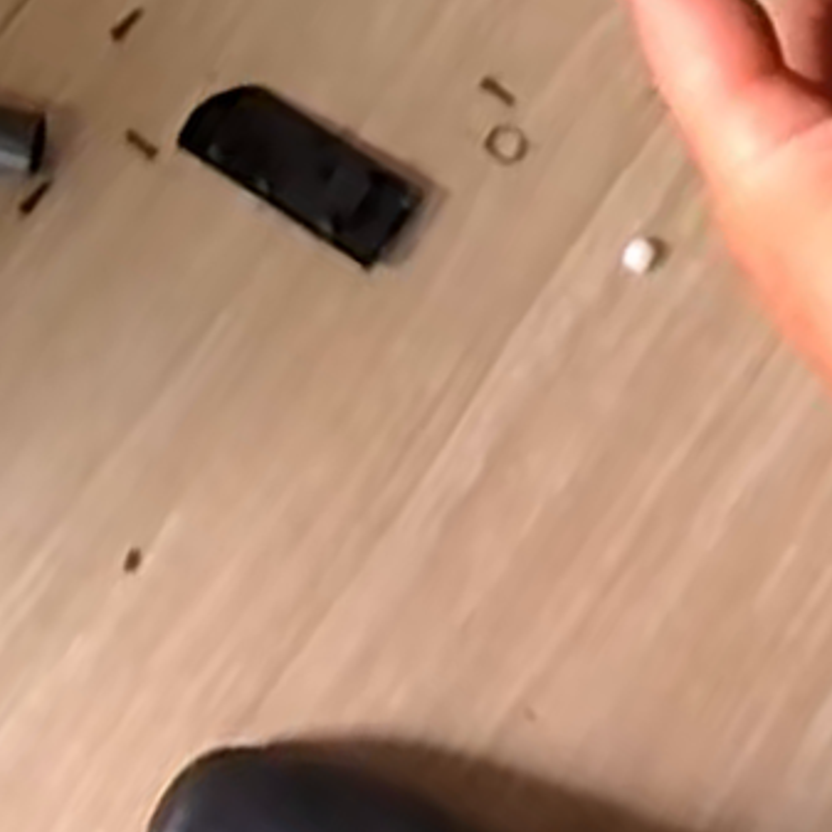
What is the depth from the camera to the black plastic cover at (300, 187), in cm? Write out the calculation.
Opposite edges: (200, 102), (404, 234)
True size across the line of sight ≈ 9.7 cm
Size in pixels = √((404 - 200)² + (234 - 102)²) = 243 px
Focal length ≈ 1830 px
Depth = focal length × true size / size in pixels = 1830 × 9.7 / 243 = 73.0 cm
